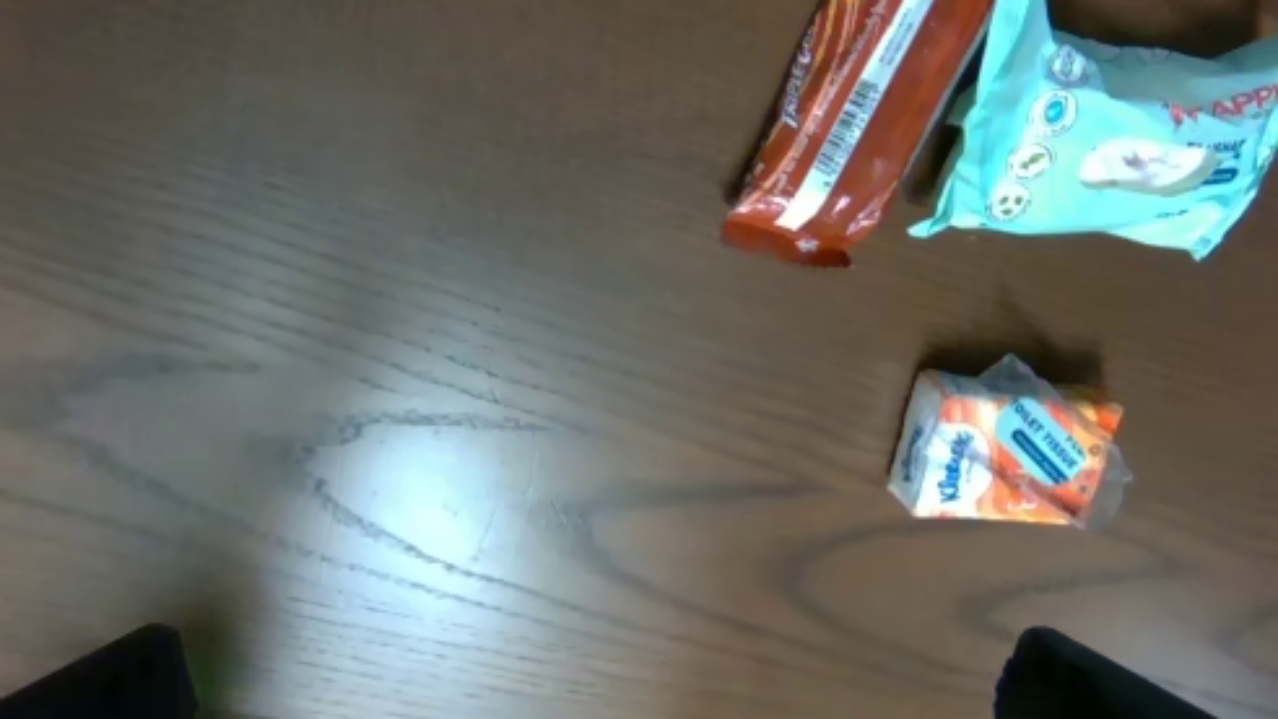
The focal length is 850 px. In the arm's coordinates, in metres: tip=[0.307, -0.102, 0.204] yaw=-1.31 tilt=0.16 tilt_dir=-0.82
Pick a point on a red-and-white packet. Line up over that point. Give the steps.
Red-and-white packet: at (902, 14)
Spot straight below the gripper: (502, 245)
Gap right in the picture ≈ 0.122 m
Gap up in the picture ≈ 0.076 m
Picture right, in the arm's axes = (cos(yaw), sin(yaw)) = (cos(-1.31), sin(-1.31)) = (0.258, -0.966)
Picture up, in the arm's axes = (-sin(yaw), cos(yaw)) = (0.966, 0.258)
Move = gap right · picture right + gap up · picture up = 0.122 · (0.258, -0.966) + 0.076 · (0.966, 0.258) = (0.105, -0.098) m
Target = tip + move = (0.307, -0.102) + (0.105, -0.098) = (0.412, -0.200) m
Length of the move = √(0.105² + (-0.098)²) = 0.144 m
Lined up already (within 0.02 m)? 0.144 ≥ 0.02, so no
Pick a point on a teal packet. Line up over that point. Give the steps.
Teal packet: at (1120, 138)
Spot straight below the gripper: (502, 245)
Gap right in the picture ≈ 0.188 m
Gap up in the picture ≈ 0.041 m
Picture right, in the arm's axes = (cos(yaw), sin(yaw)) = (cos(-1.31), sin(-1.31)) = (0.258, -0.966)
Picture up, in the arm's axes = (-sin(yaw), cos(yaw)) = (0.966, 0.258)
Move = gap right · picture right + gap up · picture up = 0.188 · (0.258, -0.966) + 0.041 · (0.966, 0.258) = (0.088, -0.171) m
Target = tip + move = (0.307, -0.102) + (0.088, -0.171) = (0.395, -0.273) m
Length of the move = √(0.088² + (-0.171)²) = 0.192 m
Lined up already (within 0.02 m)? 0.192 ≥ 0.02, so no
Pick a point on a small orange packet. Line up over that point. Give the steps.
Small orange packet: at (1006, 455)
Spot straight below the gripper: (502, 245)
Gap right in the picture ≈ 0.184 m
Gap up in the picture ≈ -0.075 m
Picture right, in the arm's axes = (cos(yaw), sin(yaw)) = (cos(-1.31), sin(-1.31)) = (0.258, -0.966)
Picture up, in the arm's axes = (-sin(yaw), cos(yaw)) = (0.966, 0.258)
Move = gap right · picture right + gap up · picture up = 0.184 · (0.258, -0.966) + (-0.075) · (0.966, 0.258) = (-0.025, -0.197) m
Target = tip + move = (0.307, -0.102) + (-0.025, -0.197) = (0.282, -0.299) m
Length of the move = √((-0.025)² + (-0.197)²) = 0.199 m
Lined up already (within 0.02 m)? 0.199 ≥ 0.02, so no
